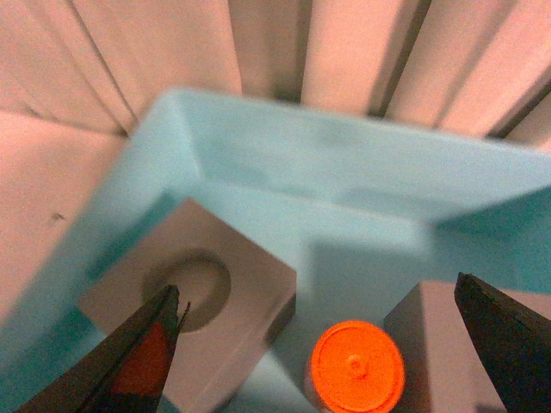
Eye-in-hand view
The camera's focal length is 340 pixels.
Q: The orange cylinder is the target. How far do I shift sideways and vertically to align?
A: In the wrist camera view, aligning the jaws with the orange cylinder takes a move of 3.1 cm right and 8.5 cm down.
Q: Operator check: the blue box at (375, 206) left or right of TCP?
A: To grasp the blue box, the jaws have to slide right.
Q: would 25 cm of forward travel leave the gripper short of the blue box
A: No.
Q: The orange cylinder — how far ahead of the fingertips along the approach axis?
A: Projected onto the approach axis, the distance from the fingertips to the orange cylinder comes to 3.0 cm.
